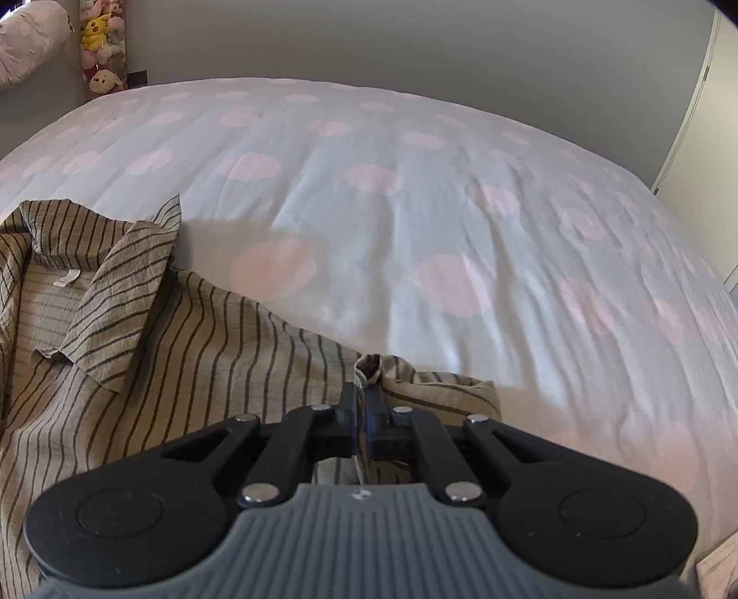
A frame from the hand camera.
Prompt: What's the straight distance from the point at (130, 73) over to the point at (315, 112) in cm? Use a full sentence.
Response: Measured point to point, the point at (130, 73) and the point at (315, 112) are 165.1 cm apart.

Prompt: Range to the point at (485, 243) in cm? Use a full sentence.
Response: The range from the camera to the point at (485, 243) is 31.9 cm.

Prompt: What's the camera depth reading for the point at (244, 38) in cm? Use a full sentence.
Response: The point at (244, 38) lies at roughly 108.8 cm from the camera.

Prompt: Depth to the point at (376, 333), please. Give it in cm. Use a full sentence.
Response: The distance from the camera to the point at (376, 333) comes out to 23.3 cm.

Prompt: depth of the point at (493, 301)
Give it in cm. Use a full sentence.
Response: The distance from the camera to the point at (493, 301) comes out to 26.9 cm.

